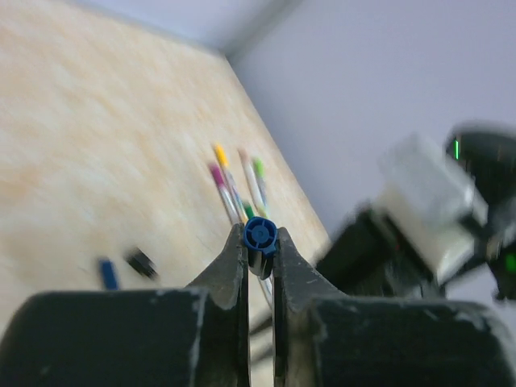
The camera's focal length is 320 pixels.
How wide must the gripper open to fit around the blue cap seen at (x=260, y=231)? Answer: 0.5 inches
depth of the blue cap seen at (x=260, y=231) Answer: 4.8 inches
